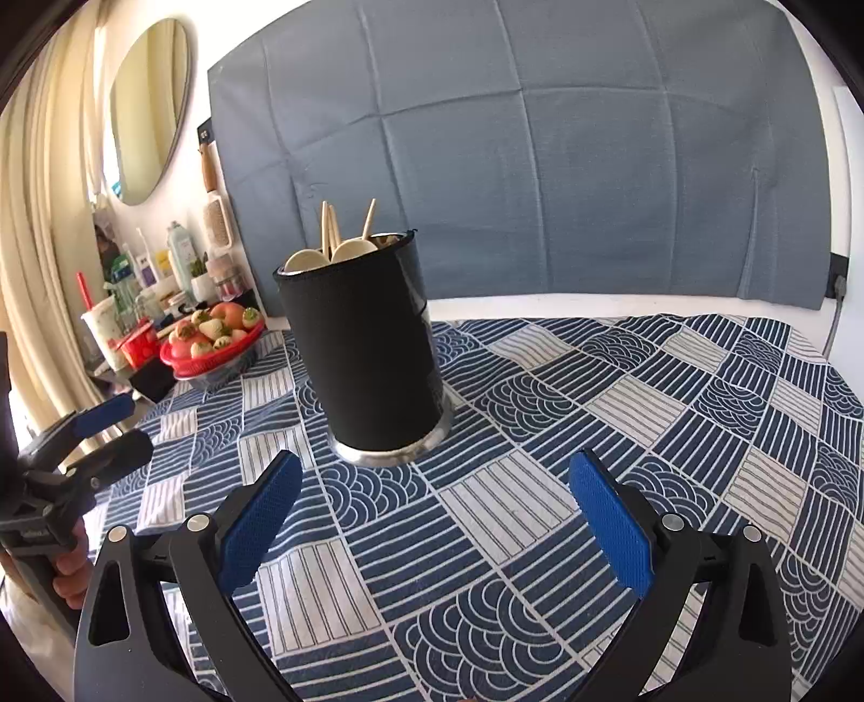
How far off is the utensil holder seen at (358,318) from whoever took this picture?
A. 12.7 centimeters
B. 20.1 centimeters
B
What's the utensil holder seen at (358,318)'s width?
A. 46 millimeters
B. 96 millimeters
B
